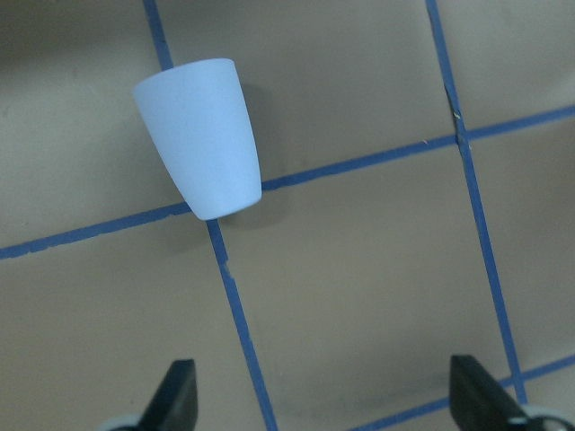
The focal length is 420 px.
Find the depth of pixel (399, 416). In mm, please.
391 mm

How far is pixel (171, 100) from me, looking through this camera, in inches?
11 in

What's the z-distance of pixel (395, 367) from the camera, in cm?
39 cm

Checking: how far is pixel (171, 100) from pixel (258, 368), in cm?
24 cm

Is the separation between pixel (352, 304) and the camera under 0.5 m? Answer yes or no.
Yes

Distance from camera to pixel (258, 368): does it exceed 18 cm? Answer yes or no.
Yes

